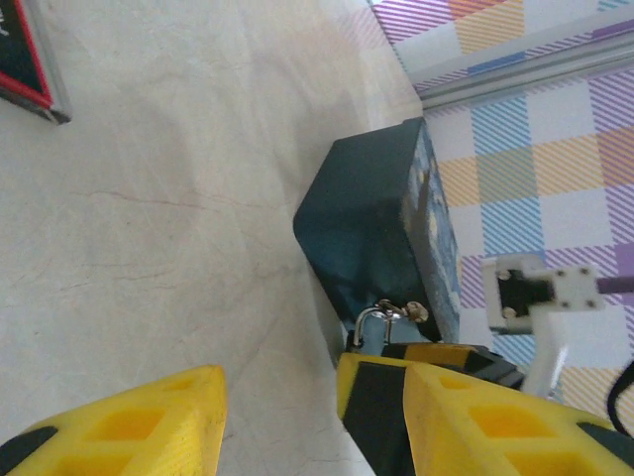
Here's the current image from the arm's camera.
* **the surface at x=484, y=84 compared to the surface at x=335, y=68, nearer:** the surface at x=335, y=68
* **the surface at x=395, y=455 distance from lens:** 19 centimetres
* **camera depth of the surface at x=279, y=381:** 23 centimetres
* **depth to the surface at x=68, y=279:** 13 centimetres
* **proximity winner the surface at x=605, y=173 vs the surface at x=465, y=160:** the surface at x=605, y=173
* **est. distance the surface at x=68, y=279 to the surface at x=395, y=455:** 17 centimetres
